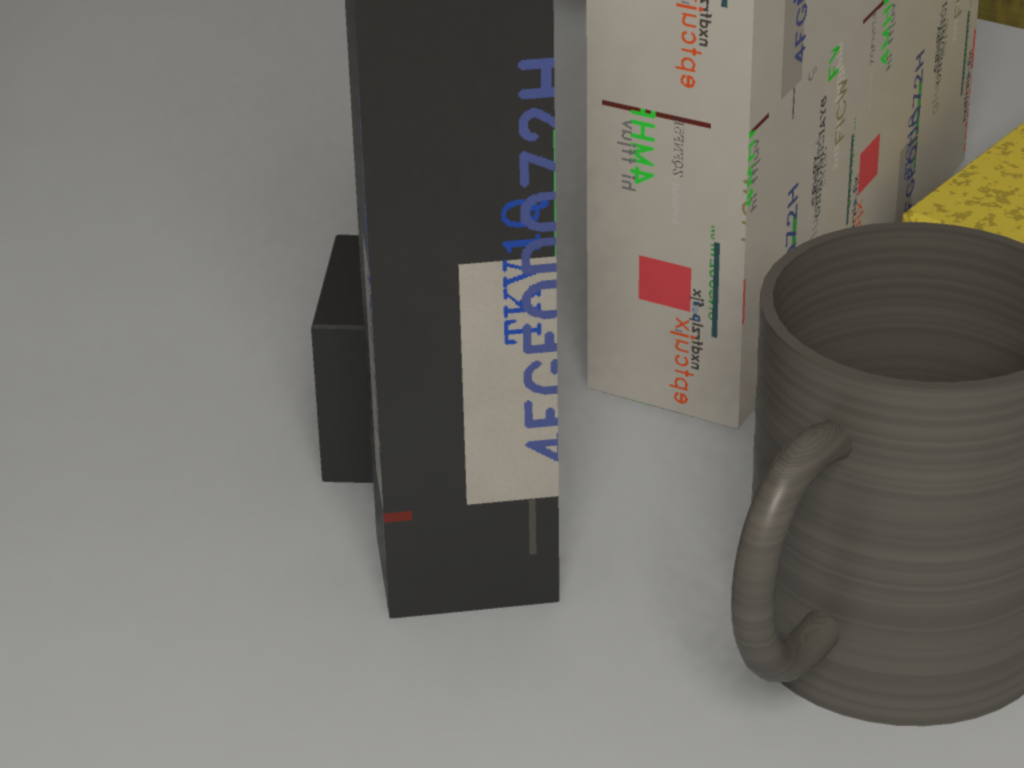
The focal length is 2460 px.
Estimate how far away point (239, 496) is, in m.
0.692
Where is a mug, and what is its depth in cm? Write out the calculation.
Location: (889, 476)
Edge pixels: (877, 223), (877, 722)
Size in pixels = 722 - 223 = 499 px
Actual size ≈ 12.3 cm
Distance from the camera = focal length · actual size / size in pixels = 2460 · 12.3 / 499 = 60.6 cm
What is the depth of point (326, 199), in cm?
84.1
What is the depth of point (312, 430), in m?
0.720
